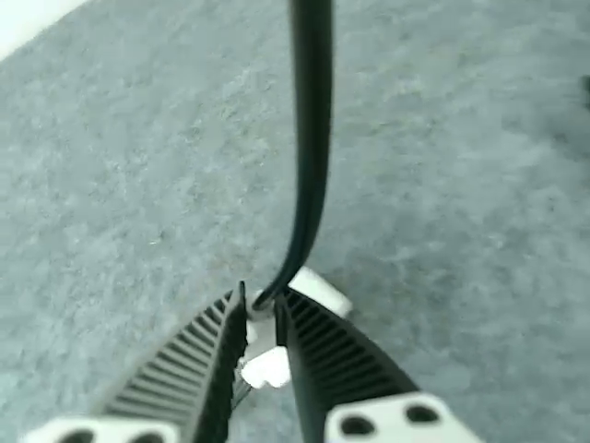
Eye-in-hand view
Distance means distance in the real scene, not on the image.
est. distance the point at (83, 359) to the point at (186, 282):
3 in
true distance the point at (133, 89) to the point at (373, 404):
9 in
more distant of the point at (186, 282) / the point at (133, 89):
The point at (133, 89)
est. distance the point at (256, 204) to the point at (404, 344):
4 in
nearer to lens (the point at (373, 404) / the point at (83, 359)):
The point at (373, 404)
